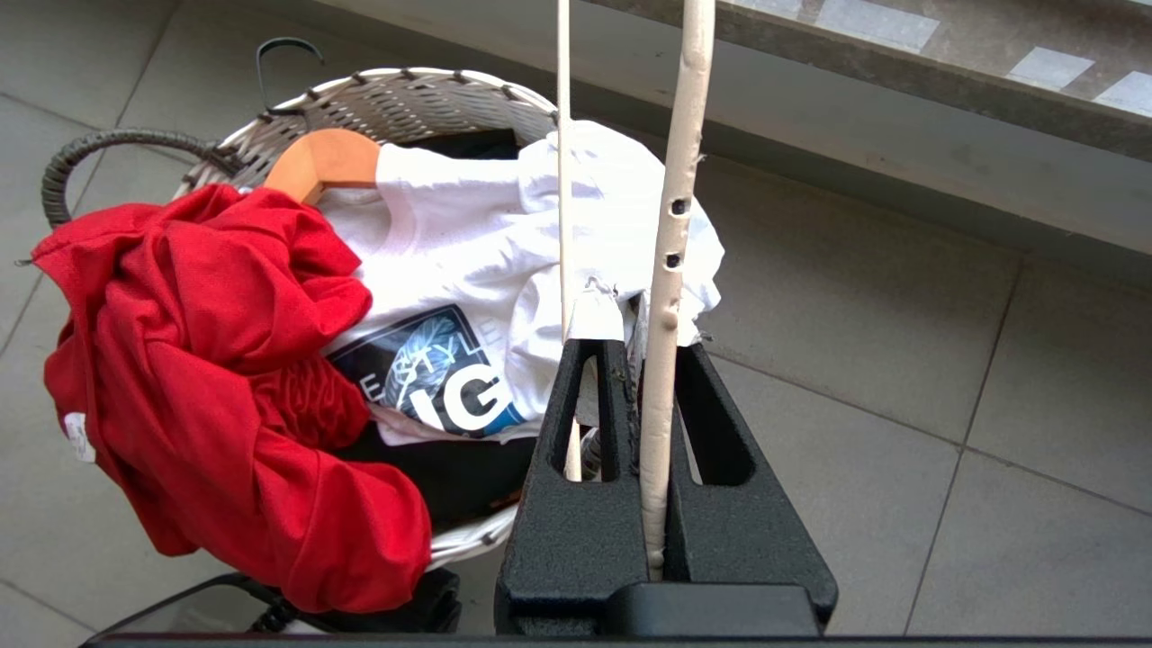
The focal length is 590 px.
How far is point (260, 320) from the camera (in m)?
0.335
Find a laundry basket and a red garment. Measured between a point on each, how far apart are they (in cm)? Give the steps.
Laundry basket: at (406, 104), depth ≈ 43.8 cm
Red garment: at (210, 289), depth ≈ 33.1 cm
Gap across the image ≈ 16.6 cm
Depth gap = 43.8 − 33.1 = 10.7 cm
Total distance = √(gap across the image² + depth gap²) = √(16.6² + 10.7²) = 19.7 cm
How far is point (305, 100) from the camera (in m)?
0.428
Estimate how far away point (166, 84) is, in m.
0.837
